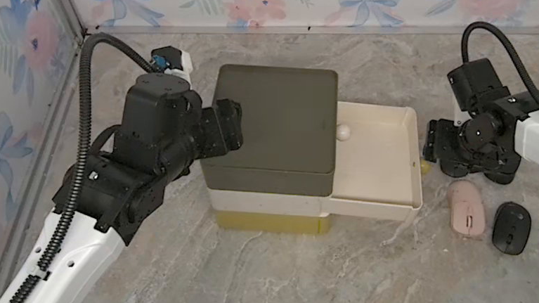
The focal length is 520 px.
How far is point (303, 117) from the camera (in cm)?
82.8
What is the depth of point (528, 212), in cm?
93.6
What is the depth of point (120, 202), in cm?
48.5
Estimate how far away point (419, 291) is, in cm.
86.2
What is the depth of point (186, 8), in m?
1.22
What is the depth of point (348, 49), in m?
1.21
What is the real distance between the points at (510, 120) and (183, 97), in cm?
39.3
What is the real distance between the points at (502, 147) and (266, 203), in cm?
37.9
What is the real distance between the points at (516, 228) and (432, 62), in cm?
40.8
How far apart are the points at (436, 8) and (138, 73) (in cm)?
70.4
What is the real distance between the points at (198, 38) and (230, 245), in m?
0.51
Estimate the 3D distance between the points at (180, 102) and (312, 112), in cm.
32.0
